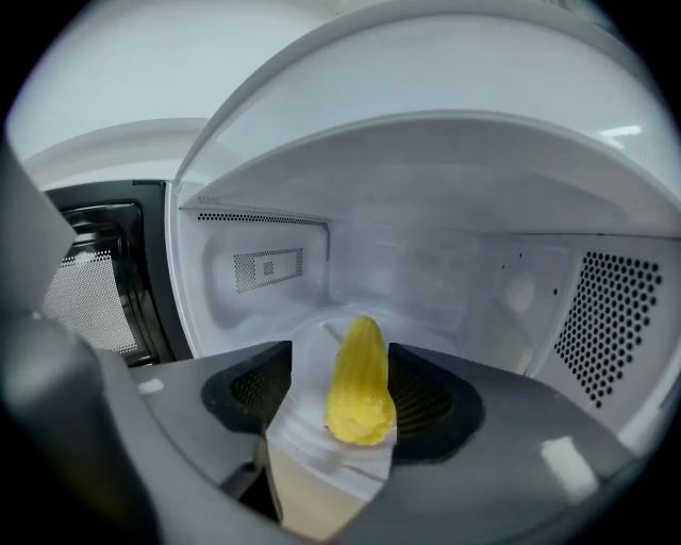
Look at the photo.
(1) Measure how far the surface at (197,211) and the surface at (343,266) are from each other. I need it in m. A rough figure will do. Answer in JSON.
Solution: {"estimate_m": 0.27}
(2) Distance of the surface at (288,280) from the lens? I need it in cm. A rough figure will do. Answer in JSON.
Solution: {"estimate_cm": 29}
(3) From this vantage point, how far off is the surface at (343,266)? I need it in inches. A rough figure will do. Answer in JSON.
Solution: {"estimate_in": 14}
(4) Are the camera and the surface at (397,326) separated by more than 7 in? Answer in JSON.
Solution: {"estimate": true}
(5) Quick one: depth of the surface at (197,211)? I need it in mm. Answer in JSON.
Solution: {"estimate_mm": 117}
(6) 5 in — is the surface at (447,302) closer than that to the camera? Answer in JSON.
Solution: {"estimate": false}
